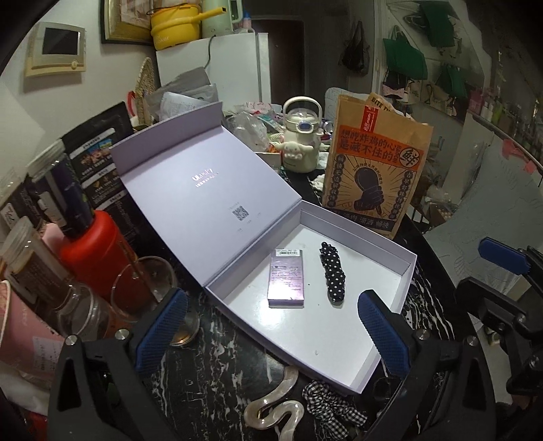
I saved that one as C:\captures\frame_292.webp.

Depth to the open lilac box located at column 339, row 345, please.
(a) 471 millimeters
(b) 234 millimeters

b

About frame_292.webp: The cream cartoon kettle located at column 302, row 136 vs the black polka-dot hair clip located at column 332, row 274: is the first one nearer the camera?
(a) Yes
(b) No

b

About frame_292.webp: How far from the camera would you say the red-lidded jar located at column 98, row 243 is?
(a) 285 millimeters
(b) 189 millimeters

b

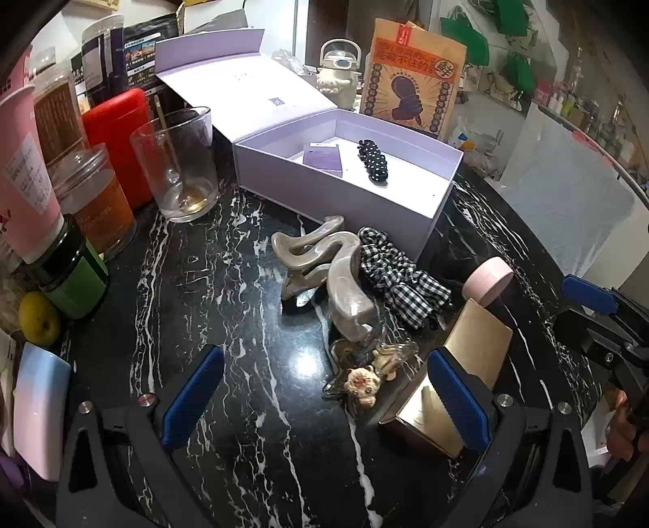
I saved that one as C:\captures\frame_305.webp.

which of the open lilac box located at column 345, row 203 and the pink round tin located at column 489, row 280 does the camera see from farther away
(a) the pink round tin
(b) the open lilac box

b

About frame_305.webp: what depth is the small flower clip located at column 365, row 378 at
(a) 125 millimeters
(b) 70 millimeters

a

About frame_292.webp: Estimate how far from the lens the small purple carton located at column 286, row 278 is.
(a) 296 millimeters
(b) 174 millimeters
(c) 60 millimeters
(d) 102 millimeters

a

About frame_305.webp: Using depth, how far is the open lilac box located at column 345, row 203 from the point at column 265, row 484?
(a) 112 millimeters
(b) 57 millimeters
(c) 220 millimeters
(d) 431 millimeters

c

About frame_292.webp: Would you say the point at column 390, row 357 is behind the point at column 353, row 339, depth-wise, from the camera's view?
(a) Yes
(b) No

b

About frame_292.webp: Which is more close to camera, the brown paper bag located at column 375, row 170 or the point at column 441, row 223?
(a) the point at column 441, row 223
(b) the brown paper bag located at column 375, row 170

b

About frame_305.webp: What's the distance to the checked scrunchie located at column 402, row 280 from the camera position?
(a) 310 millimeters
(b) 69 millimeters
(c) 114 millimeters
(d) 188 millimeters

d

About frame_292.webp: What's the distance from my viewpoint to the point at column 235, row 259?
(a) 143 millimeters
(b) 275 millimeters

b

